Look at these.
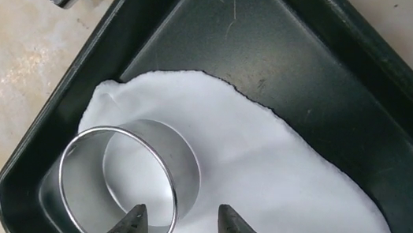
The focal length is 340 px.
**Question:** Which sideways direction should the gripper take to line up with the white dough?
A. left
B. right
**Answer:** B

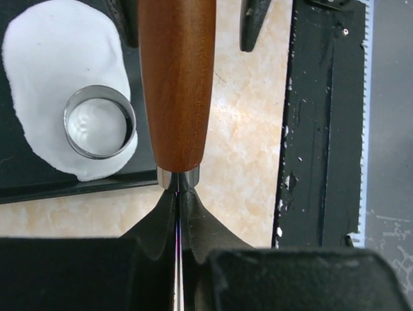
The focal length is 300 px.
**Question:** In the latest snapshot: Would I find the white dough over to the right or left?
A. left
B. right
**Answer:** A

